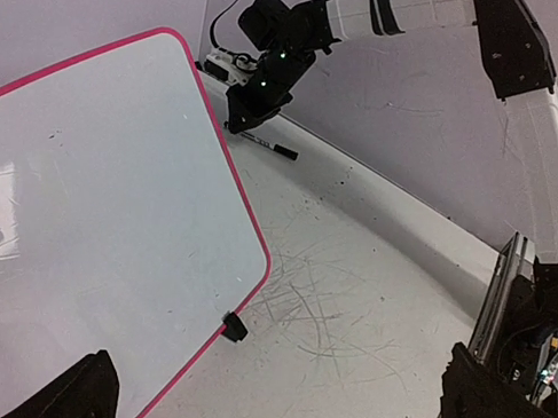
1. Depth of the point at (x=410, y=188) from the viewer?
63.7cm.
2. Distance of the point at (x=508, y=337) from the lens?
42.6cm.
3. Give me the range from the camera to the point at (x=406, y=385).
38.8cm.
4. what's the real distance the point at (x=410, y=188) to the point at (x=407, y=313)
25.1cm.
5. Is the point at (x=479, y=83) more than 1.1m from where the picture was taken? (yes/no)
No.
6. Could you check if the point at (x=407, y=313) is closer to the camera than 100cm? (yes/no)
Yes.
